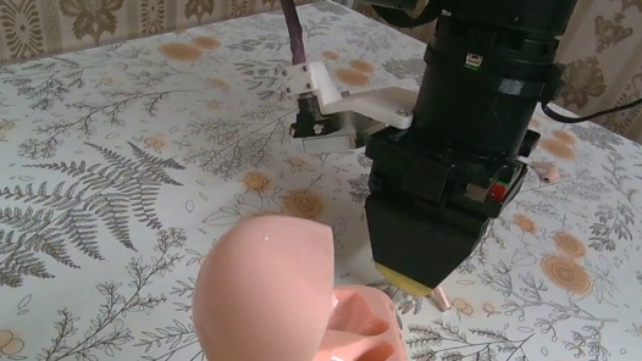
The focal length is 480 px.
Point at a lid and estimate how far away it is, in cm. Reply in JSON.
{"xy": [264, 304], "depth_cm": 6.1}
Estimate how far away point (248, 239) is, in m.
0.07
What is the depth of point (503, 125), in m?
0.22
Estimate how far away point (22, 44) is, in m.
0.42
